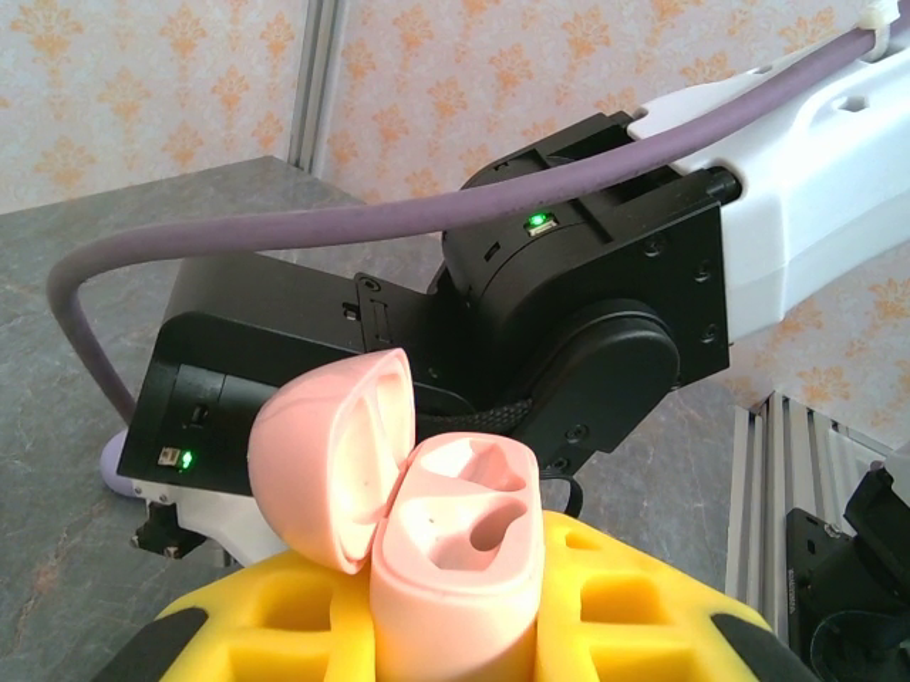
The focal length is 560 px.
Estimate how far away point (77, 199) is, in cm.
57.6
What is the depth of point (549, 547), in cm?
7.5
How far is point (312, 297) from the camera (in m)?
0.16
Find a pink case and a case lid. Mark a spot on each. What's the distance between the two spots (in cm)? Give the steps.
Pink case: pixel (447, 517), depth ≈ 7.4 cm
Case lid: pixel (333, 436), depth ≈ 6.2 cm
Difference across the image ≈ 1.8 cm
Depth difference = 7.4 - 6.2 = 1.2 cm
Total distance = √(difference across the image² + depth difference²) = √(1.8² + 1.2²) = 2.2 cm
